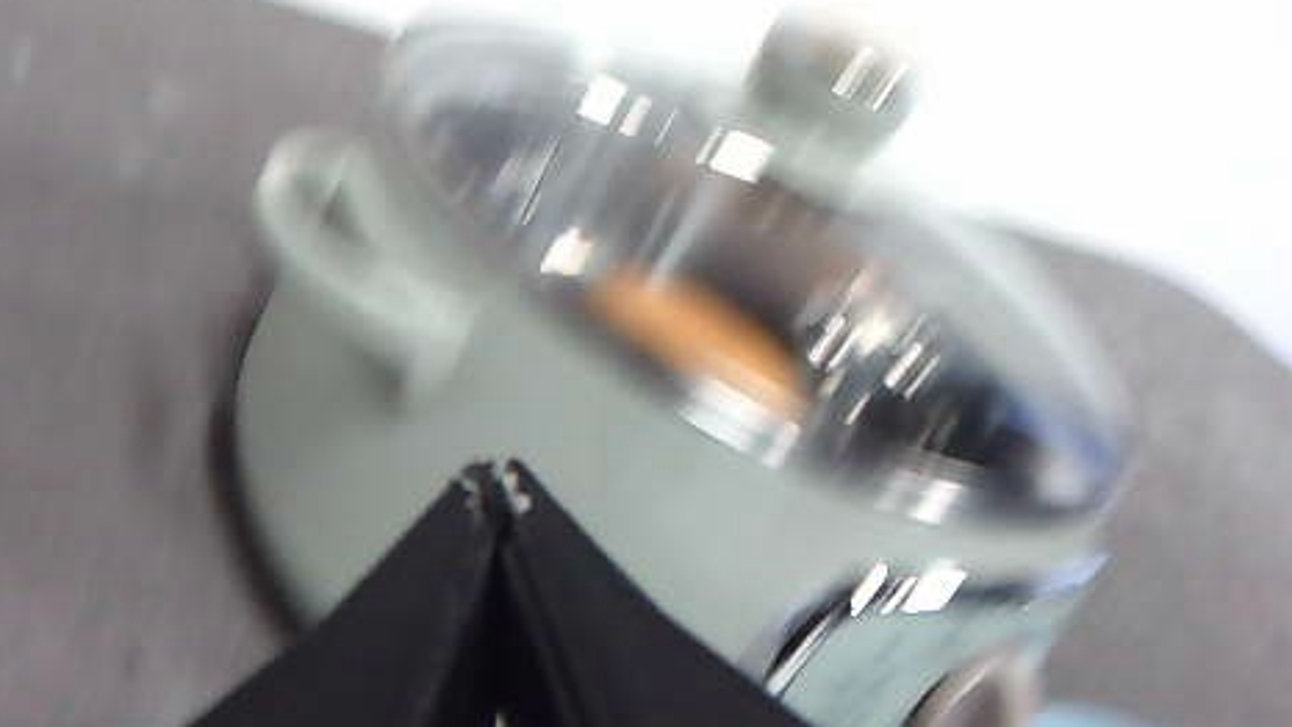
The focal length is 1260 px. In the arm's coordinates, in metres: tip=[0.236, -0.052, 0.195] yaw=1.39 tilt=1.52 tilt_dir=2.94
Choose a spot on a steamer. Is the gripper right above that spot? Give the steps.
Steamer: at (558, 414)
Where the gripper would land: below the image
Gap right in the image: about 0.041 m
Gap up in the image: about 0.133 m
Image right, in the arm's axes = (cos(yaw), sin(yaw)) = (cos(1.39), sin(1.39)) = (0.180, 0.984)
Image up, in the arm's axes = (-sin(yaw), cos(yaw)) = (-0.984, 0.180)
Move = gap right * image right + gap up * image up = 0.041 * (0.180, 0.984) + 0.133 * (-0.984, 0.180) = (-0.123, 0.064) m
Goal = tip + move = (0.236, -0.052) + (-0.123, 0.064) = (0.113, 0.012) m
Distance to move = sqrt((-0.123)^2 + 0.064^2) = 0.139 m
Lined up (within 0.02 m)? 0.139 >= 0.02, so no
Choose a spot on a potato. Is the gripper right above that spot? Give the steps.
Potato: at (697, 334)
Where the gripper would land: below the image
Gap right in the image: about 0.090 m
Gap up in the image: about 0.214 m
Image right, in the arm's axes = (cos(yaw), sin(yaw)) = (cos(1.39), sin(1.39)) = (0.180, 0.984)
Image up, in the arm's axes = (-sin(yaw), cos(yaw)) = (-0.984, 0.180)
Move = gap right * image right + gap up * image up = 0.090 * (0.180, 0.984) + 0.214 * (-0.984, 0.180) = (-0.194, 0.127) m
Goal = tip + move = (0.236, -0.052) + (-0.194, 0.127) = (0.042, 0.075) m
Distance to move = sqrt((-0.194)^2 + 0.127^2) = 0.232 m
Lined up (within 0.02 m)? 0.232 >= 0.02, so no
